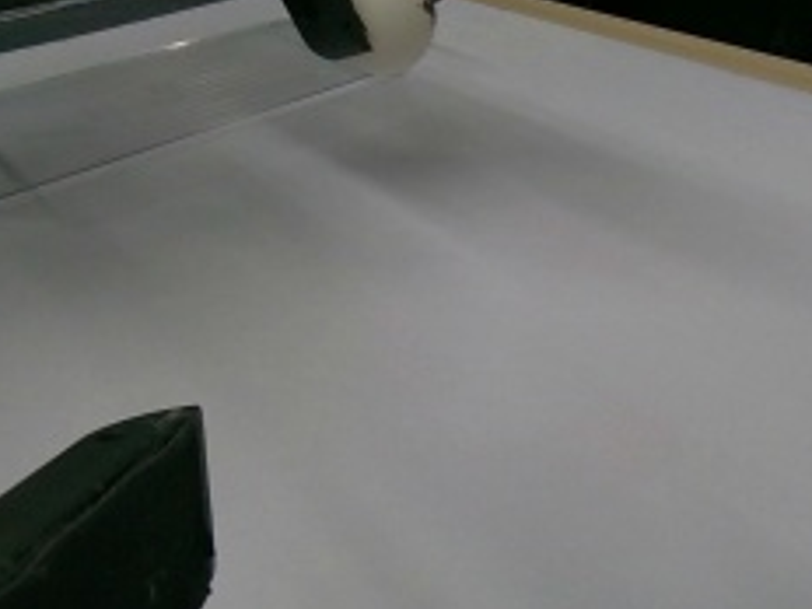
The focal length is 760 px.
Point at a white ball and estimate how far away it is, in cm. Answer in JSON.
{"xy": [411, 15], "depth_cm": 27.0}
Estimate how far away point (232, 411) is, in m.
0.239
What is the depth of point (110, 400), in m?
0.247
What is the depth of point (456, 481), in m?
0.213
